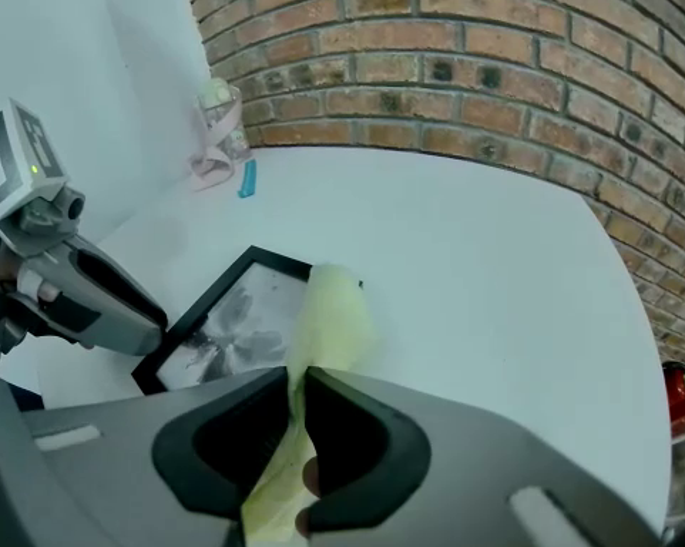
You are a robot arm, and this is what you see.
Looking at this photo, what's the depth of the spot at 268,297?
about 15.7cm
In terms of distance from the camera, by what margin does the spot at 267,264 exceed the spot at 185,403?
about 12.1cm
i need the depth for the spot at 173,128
about 32.8cm
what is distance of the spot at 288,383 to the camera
about 9.9cm
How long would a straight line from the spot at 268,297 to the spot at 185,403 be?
about 10.6cm
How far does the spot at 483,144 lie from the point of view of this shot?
about 31.9cm
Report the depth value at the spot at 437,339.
about 14.2cm
